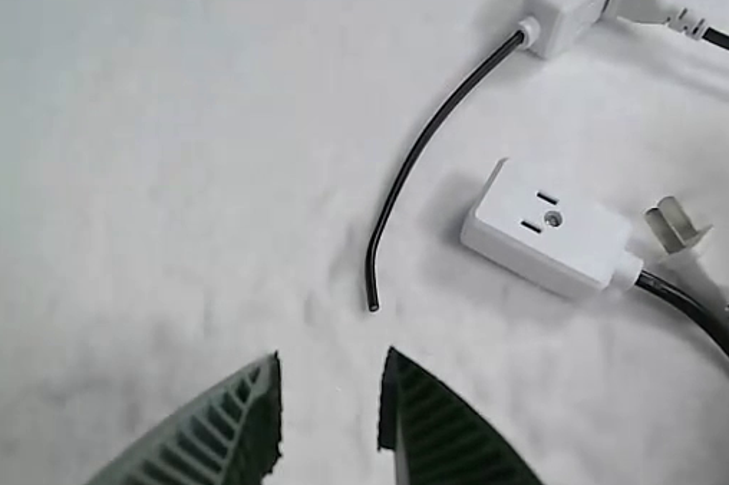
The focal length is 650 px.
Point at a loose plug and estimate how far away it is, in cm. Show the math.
Pixel: (675, 223)
Opposite edges: (660, 201), (727, 324)
Size in pixels = √((727 − 660)² + (324 − 201)²) = 140 px
True size ≈ 4.5 cm
Distance from the camera = focal length × true size ÷ size in pixels = 650 × 4.5 ÷ 140 = 20.9 cm
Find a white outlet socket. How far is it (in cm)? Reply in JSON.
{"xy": [548, 225], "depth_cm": 21.1}
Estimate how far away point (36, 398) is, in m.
0.220
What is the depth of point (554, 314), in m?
0.219
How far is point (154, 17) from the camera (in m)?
0.292
